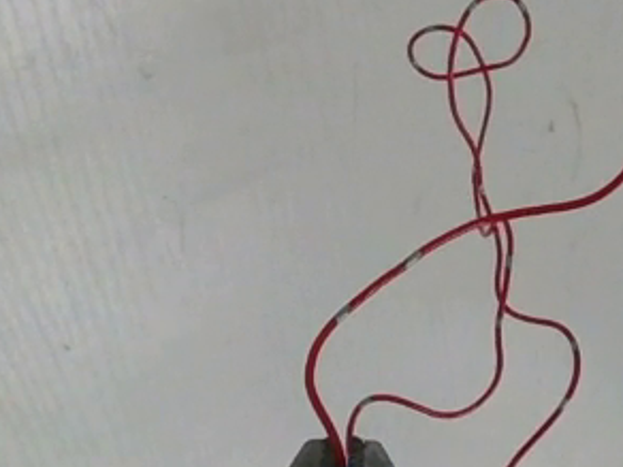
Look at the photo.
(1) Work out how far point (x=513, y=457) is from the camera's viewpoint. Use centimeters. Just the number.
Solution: 42.6
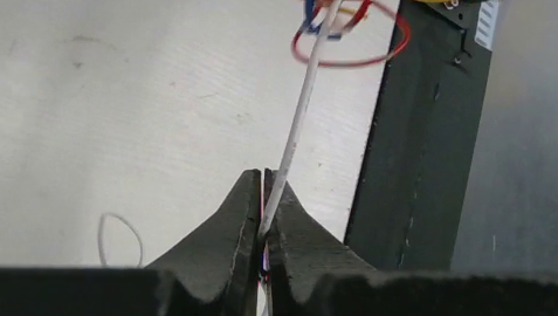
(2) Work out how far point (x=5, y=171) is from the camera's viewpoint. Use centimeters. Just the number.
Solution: 28.2
